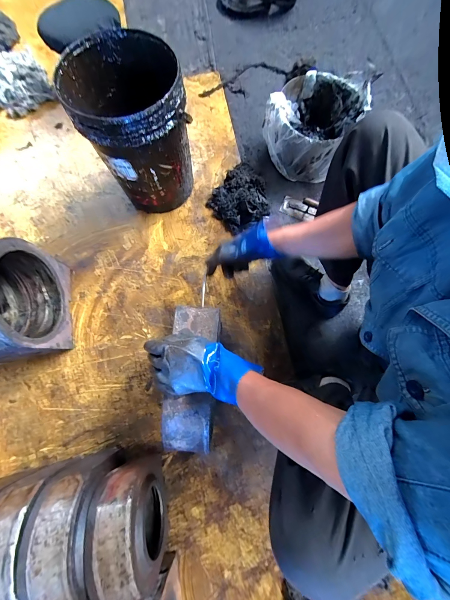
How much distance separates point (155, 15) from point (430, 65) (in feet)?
4.214

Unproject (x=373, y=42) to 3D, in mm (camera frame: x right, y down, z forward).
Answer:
(681, -1177, 1095)

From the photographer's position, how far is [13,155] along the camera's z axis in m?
0.955

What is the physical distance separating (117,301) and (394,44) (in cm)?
164.7

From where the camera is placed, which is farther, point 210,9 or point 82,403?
point 210,9

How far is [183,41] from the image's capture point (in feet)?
3.706

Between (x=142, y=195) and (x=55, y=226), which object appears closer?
(x=142, y=195)

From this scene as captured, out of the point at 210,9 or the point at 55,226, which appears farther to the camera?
the point at 210,9

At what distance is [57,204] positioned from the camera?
0.909 m

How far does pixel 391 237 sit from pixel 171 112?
1.906ft

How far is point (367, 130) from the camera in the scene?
43.9 centimetres

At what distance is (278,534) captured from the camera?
0.329m

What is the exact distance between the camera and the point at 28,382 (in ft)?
2.488

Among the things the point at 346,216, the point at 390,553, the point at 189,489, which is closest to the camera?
the point at 390,553

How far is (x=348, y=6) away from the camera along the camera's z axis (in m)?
1.144

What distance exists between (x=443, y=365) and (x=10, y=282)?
102.3 cm

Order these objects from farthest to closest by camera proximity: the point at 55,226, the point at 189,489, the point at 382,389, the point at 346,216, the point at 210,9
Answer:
the point at 210,9
the point at 55,226
the point at 189,489
the point at 346,216
the point at 382,389

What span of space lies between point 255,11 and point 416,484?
1.833 m

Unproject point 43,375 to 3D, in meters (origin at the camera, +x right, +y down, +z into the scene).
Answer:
(-0.577, 0.240, 0.763)

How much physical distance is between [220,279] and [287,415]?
599 mm

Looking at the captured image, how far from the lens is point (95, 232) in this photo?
2.930 feet

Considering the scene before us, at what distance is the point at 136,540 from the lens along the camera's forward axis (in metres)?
0.483

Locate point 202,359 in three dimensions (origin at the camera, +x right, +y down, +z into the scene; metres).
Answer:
(-0.040, 0.108, 0.431)
